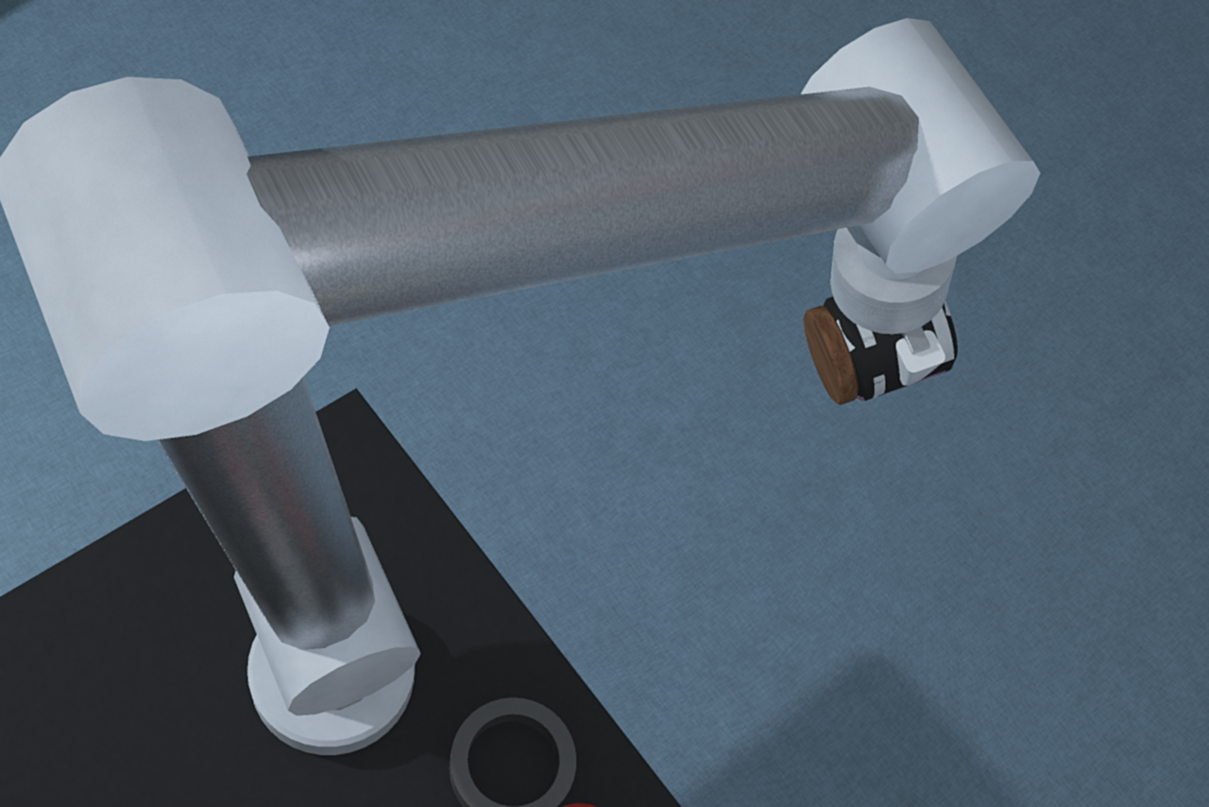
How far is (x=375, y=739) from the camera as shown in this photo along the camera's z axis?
3.798 feet

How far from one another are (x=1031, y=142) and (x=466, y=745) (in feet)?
5.590

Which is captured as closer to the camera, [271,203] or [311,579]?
[271,203]

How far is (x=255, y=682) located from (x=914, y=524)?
3.836 ft

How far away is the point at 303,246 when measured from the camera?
0.584 meters

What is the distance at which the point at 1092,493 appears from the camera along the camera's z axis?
6.933ft

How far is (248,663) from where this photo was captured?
115.1cm

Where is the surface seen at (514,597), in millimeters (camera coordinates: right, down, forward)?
(-80, 172, 1243)

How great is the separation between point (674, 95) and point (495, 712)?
1.443 meters

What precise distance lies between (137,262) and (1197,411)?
6.617 feet

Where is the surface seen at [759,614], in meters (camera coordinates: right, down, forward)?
(0.216, 0.294, 1.946)

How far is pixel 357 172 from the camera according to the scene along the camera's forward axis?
0.608 m

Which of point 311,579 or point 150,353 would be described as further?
point 311,579

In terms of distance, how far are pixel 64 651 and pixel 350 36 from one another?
4.660 ft

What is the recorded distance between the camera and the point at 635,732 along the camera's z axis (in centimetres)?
184.3

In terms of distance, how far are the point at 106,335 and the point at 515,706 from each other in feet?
2.340

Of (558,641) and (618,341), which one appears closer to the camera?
(558,641)

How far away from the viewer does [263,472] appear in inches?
27.97

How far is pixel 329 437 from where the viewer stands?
1.290 meters

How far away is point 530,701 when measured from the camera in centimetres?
117.6

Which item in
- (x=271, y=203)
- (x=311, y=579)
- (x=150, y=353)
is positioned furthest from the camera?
(x=311, y=579)

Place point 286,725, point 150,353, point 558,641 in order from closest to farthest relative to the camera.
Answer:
point 150,353 < point 286,725 < point 558,641

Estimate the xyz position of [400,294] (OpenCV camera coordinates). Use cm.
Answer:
(-9.1, -4.9, 62.6)
